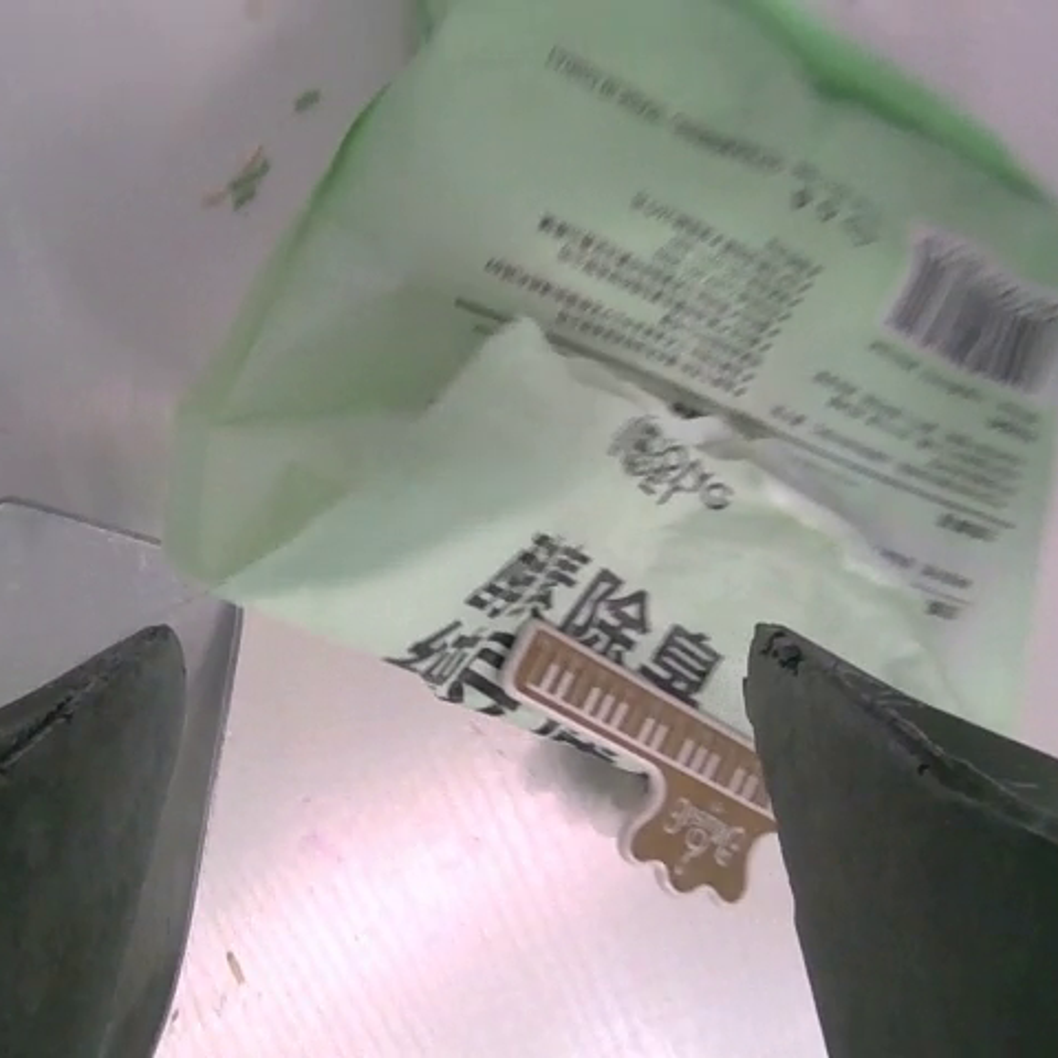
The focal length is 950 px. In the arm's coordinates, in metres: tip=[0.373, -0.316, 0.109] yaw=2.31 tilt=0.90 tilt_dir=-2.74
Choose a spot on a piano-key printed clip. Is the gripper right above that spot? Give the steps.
Piano-key printed clip: pixel (706, 816)
Where the gripper would land: (380, 609)
Offset right in the picture ≈ 0.099 m
Offset up in the picture ≈ -0.065 m
Picture right, in the arm's axes = (cos(yaw), sin(yaw)) = (cos(2.31), sin(2.31)) = (-0.674, 0.739)
Picture up, in the arm's axes = (-sin(yaw), cos(yaw)) = (-0.739, -0.674)
Move = offset right × picture right + offset up × picture up = 0.099 × (-0.674, 0.739) + (-0.065) × (-0.739, -0.674) = (-0.019, 0.117) m
New position = tip + move = (0.373, -0.316) + (-0.019, 0.117) = (0.354, -0.199) m
Distance to move = √((-0.019)² + 0.117²) = 0.119 m
Lined up (within 0.02 m)? 0.119 ≥ 0.02, so no
